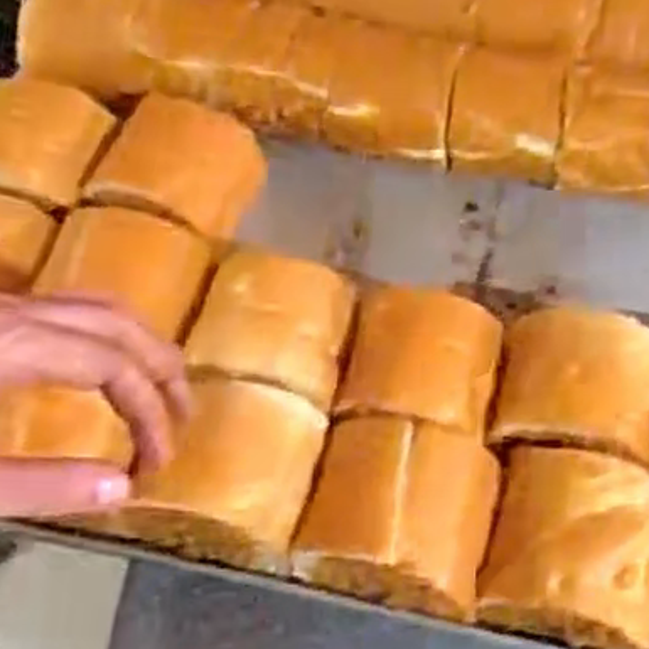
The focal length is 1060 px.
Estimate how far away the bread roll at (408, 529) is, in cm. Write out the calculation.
Endpoints: (311, 491), (489, 532)
Real size: about 8.7 cm
Size in the image = sqrt((489 - 311)^2 + (532 - 491)^2) = 183 px
Distance from the camera = focal length * real size / size in the image = 1060 * 8.7 / 183 = 50.4 cm
